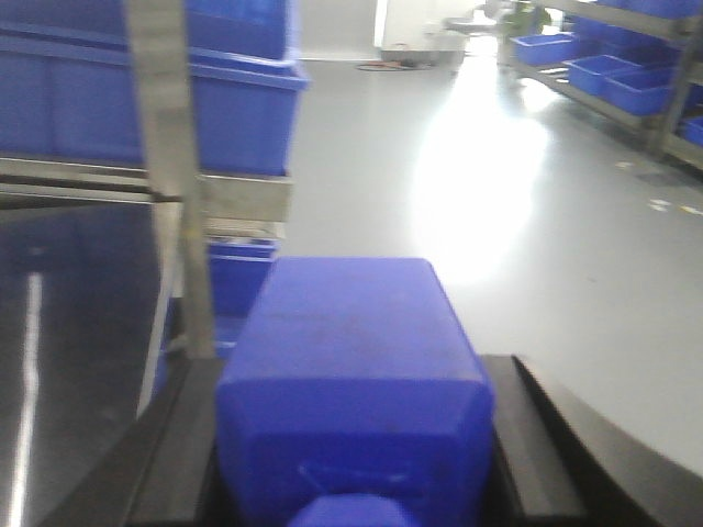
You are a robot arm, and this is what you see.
Quick one: pixel <622, 277> nearer the lens than the similar blue block at pixel <352, 342>? Yes or no? no
Which lies at a shorter distance from the camera: pixel <237, 393> or pixel <532, 236>? pixel <237, 393>
What depth would a depth sensor at the camera report for pixel <125, 455>? about 0.08 meters
